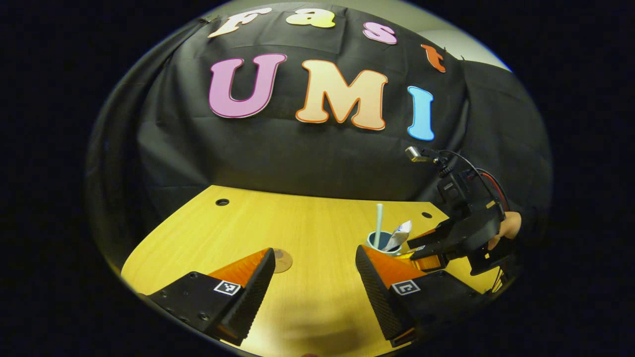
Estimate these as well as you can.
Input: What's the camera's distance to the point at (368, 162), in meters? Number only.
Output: 0.615
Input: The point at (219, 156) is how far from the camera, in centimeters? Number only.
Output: 52.7
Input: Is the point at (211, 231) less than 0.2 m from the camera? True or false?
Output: false
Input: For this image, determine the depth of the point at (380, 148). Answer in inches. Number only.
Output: 23.4
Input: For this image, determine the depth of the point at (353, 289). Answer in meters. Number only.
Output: 0.229
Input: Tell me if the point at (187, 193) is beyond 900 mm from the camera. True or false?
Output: false
